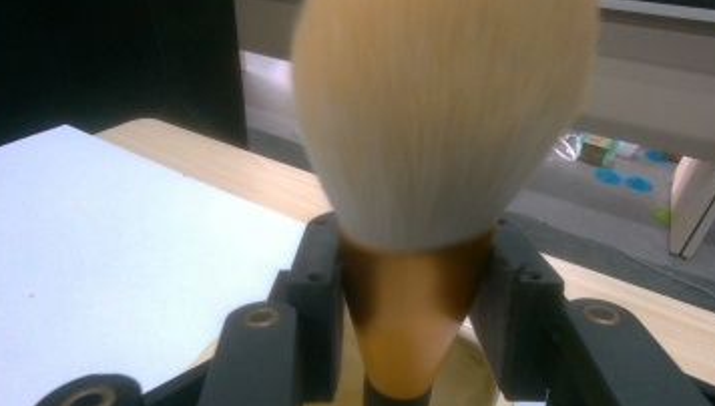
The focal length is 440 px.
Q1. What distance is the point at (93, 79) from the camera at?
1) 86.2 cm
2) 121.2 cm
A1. 2

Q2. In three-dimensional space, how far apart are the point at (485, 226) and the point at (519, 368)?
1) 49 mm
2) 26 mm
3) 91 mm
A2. 2

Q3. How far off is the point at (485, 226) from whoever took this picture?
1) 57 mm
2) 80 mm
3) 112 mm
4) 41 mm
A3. 2

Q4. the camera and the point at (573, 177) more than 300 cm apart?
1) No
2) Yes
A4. 1

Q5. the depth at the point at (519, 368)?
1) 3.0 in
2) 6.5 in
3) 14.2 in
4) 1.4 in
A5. 1

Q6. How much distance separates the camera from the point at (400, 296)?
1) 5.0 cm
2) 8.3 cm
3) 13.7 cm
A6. 2

